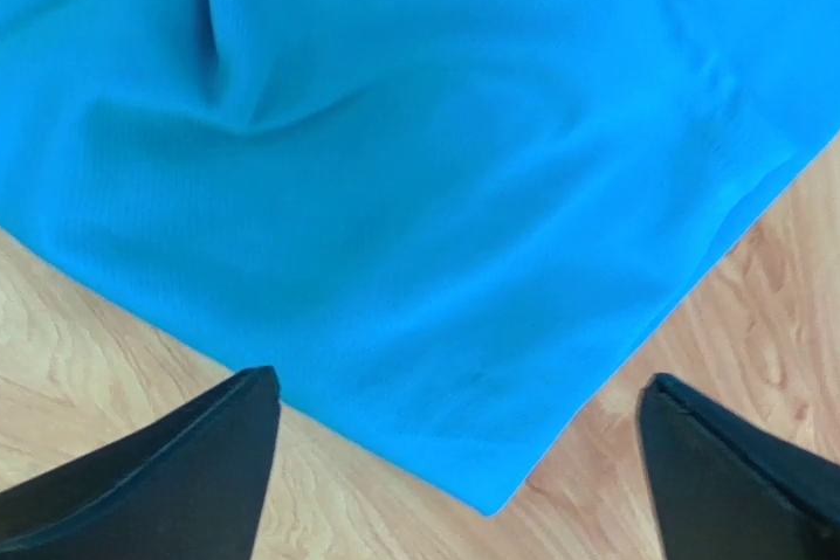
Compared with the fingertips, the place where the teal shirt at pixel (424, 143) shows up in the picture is higher.
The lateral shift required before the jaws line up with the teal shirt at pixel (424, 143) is 0.009 m left.
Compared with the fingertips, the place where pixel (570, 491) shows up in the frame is lower.
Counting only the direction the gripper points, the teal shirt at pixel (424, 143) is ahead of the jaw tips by 0.082 m.
